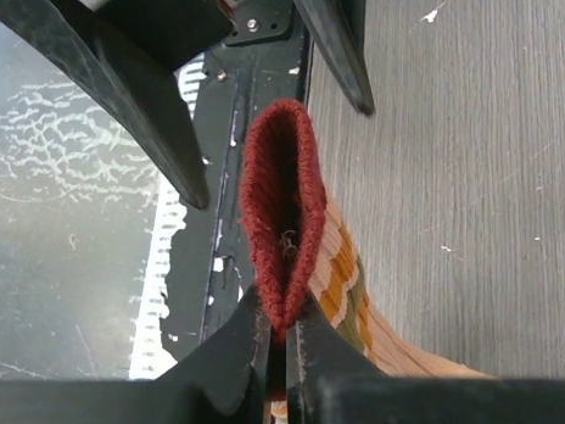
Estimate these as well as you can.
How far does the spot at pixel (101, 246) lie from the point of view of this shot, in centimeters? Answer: 48.9 centimeters.
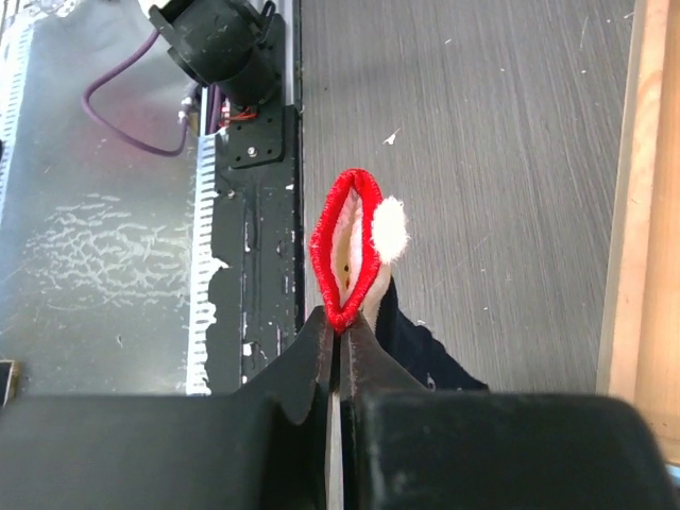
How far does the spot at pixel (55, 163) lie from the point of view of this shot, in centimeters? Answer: 64.7 centimeters.
